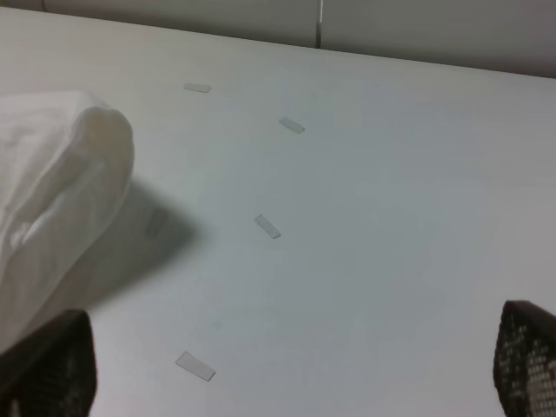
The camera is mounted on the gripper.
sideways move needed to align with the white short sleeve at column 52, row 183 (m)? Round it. The horizontal offset in the image from the tool tip to the white short sleeve at column 52, row 183 is 0.16 meters to the left.
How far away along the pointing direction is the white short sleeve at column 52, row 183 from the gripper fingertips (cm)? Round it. The forward distance from the fingertips along the gripper's axis to the white short sleeve at column 52, row 183 is 28 centimeters.
